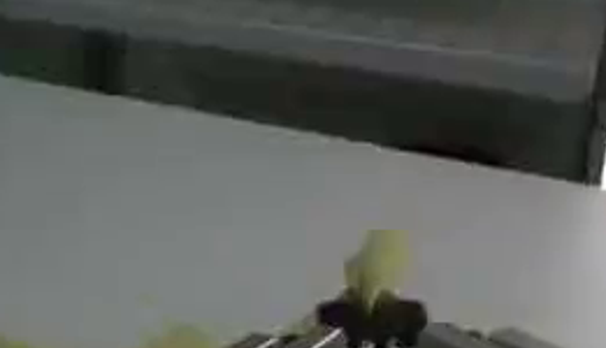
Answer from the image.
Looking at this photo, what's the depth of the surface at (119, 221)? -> approx. 0.408 m
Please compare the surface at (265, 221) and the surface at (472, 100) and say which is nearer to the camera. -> the surface at (265, 221)
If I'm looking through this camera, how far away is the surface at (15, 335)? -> approx. 0.323 m
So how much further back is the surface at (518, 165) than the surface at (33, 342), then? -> approx. 0.933 m
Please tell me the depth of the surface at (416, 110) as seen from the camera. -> approx. 1.291 m
